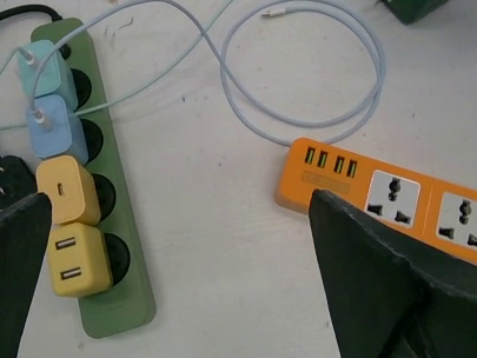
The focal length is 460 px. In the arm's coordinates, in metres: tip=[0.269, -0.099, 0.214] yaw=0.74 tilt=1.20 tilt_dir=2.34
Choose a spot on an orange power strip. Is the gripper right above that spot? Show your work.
Orange power strip: at (466, 223)
Where the gripper would land: (211, 251)
Error right in the picture ≈ 0.176 m
Error up in the picture ≈ 0.015 m
Picture right, in the arm's axes = (cos(yaw), sin(yaw)) = (cos(0.74), sin(0.74)) = (0.738, 0.674)
Picture up, in the arm's axes = (-sin(yaw), cos(yaw)) = (-0.674, 0.738)
Move = error right · picture right + error up · picture up = 0.176 · (0.738, 0.674) + 0.015 · (-0.674, 0.738) = (0.120, 0.130) m
New position = tip + move = (0.269, -0.099) + (0.120, 0.130) = (0.389, 0.031) m
Distance to move = √(0.120² + 0.130²) = 0.177 m
Lined up (within 0.02 m)? 0.177 ≥ 0.02, so no
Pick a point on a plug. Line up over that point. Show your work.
Plug: at (6, 181)
Where the gripper would land: (211, 251)
Error right in the picture ≈ -0.152 m
Error up in the picture ≈ 0.048 m
Picture right, in the arm's axes = (cos(yaw), sin(yaw)) = (cos(0.74), sin(0.74)) = (0.738, 0.674)
Picture up, in the arm's axes = (-sin(yaw), cos(yaw)) = (-0.674, 0.738)
Move = error right · picture right + error up · picture up = -0.152 · (0.738, 0.674) + 0.048 · (-0.674, 0.738) = (-0.145, -0.067) m
New position = tip + move = (0.269, -0.099) + (-0.145, -0.067) = (0.124, -0.166) m
Distance to move = √((-0.145)² + (-0.067)²) = 0.160 m
Lined up before the move (within 0.02 m)? 0.160 ≥ 0.02, so no
